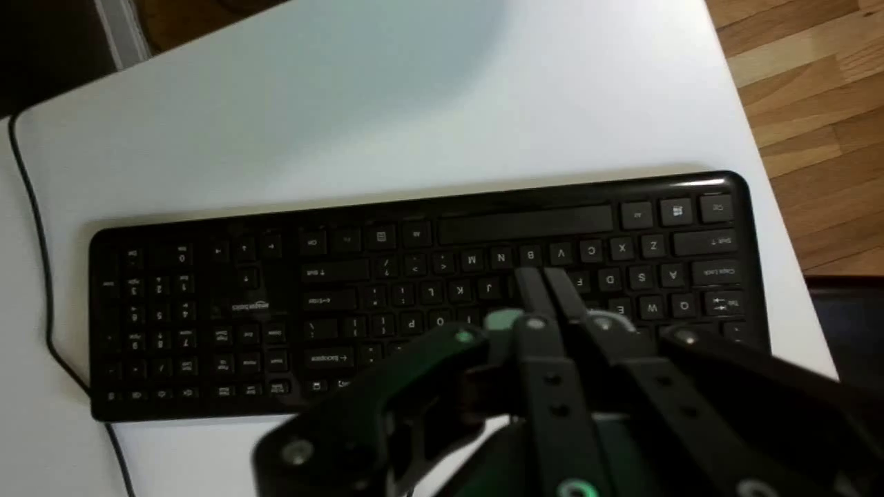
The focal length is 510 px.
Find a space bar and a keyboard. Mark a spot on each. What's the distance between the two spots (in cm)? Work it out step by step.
Space bar: pixel (581, 219), depth ~ 32.2 cm
Keyboard: pixel (250, 306), depth ~ 34.9 cm
Offset across the image ~ 22.8 cm
Depth offset = 34.9 - 32.2 = 2.7 cm
Total distance = sqrt(offset across the image**2 + depth offset**2) = sqrt(22.8**2 + 2.7**2) = 23.0 cm
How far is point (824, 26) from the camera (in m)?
1.004
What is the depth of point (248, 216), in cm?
35.4
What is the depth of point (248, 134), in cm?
36.9
